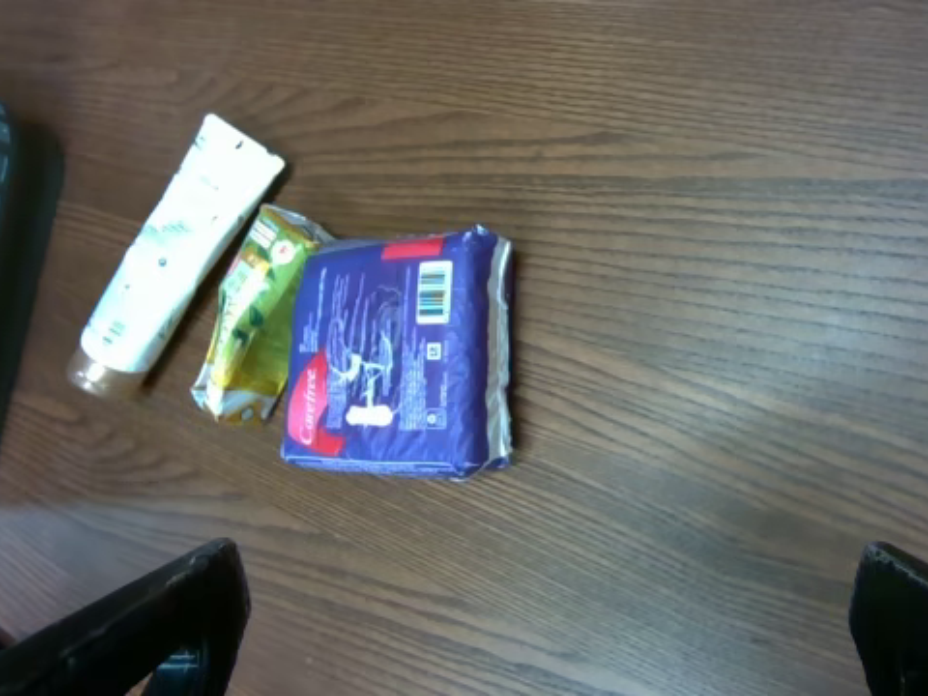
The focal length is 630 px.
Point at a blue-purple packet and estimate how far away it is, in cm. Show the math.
Pixel: (399, 350)
Edge pixels: (397, 242), (397, 474)
Size in the image = 474 - 242 = 232 px
Actual size ≈ 12.2 cm
Distance = focal length × actual size / size in the image = 630 × 12.2 / 232 = 33.1 cm
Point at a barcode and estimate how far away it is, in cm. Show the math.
Pixel: (437, 269)
Edge pixels: (432, 324), (435, 262)
Size in the image = √((435 - 432)² + (324 - 262)²) = 62 px
Actual size ≈ 3.2 cm
Distance = focal length × actual size / size in the image = 630 × 3.2 / 62 = 32.5 cm
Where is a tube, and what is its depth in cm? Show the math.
Pixel: (231, 167)
Edge pixels: (83, 390), (247, 137)
Size in the image = √((247 - 83)² + (390 - 137)²) = 302 px
Actual size ≈ 21.1 cm
Distance = focal length × actual size / size in the image = 630 × 21.1 / 302 = 44.0 cm
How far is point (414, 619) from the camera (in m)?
0.38
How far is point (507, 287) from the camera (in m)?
0.36
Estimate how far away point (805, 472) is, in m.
0.30
